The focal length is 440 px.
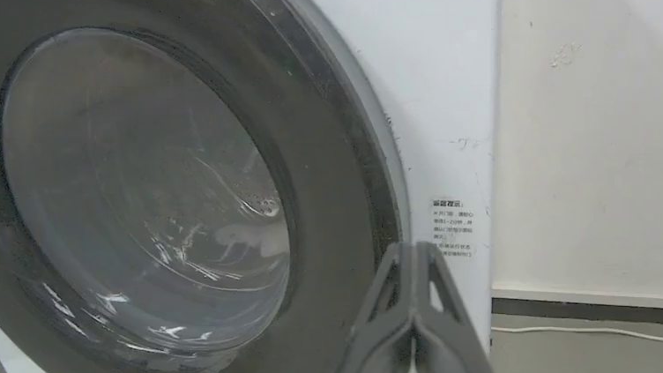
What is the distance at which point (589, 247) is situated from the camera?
80.1 centimetres

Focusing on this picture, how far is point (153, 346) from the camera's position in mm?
462

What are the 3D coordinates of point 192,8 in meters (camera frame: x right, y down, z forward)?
(-0.080, -0.104, 0.279)

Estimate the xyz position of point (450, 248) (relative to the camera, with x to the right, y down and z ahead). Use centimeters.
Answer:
(9.0, 4.7, 31.8)

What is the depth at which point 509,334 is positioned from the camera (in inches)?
33.78

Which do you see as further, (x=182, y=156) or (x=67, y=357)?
(x=67, y=357)

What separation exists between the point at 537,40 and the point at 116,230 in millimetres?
705

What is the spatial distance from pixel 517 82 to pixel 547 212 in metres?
0.261

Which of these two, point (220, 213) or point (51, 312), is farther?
point (51, 312)

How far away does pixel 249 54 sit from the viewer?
27.4cm

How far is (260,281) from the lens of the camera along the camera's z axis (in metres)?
0.422

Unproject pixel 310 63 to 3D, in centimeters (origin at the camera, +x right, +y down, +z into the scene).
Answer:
(-1.1, -6.9, 25.9)

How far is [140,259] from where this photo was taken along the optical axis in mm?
493

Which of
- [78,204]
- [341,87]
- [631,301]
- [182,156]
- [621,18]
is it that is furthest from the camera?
[631,301]

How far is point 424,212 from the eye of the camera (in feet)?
1.040

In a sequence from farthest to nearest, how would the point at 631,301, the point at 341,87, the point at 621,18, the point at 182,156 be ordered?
the point at 631,301 → the point at 621,18 → the point at 182,156 → the point at 341,87

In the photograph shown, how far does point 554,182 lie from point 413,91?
24.71 inches

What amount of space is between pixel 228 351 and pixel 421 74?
1.002 feet

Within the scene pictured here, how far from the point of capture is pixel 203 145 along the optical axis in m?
0.405

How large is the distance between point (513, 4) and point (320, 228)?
25.12 inches

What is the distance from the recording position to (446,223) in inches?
12.31

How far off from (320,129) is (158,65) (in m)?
0.170

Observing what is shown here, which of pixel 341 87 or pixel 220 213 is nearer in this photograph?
pixel 341 87
